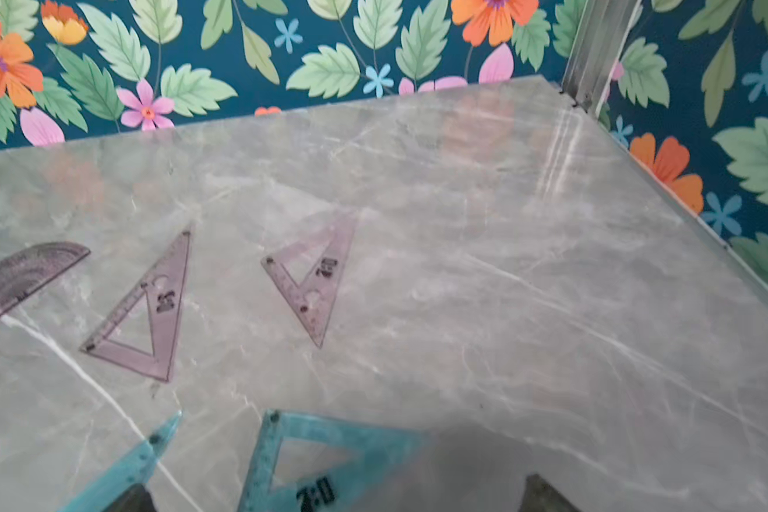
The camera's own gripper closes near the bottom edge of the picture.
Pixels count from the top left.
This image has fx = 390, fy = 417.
Q: Identify whether the teal triangle is left or right of the gripper in the image.
[A] left
[B] right
A: [A]
Q: Quick check: fingertips to the purple protractor, along the approach axis, how far?
[A] 12.5 centimeters
[B] 18.5 centimeters
A: [B]
Q: how much further does the gripper need to advance to be level with the teal triangle
[A] 5.8 centimeters
[B] 10.9 centimeters
A: [A]
Q: On which side, left or right, of the fingers is the purple protractor?
[A] left
[B] right
A: [A]
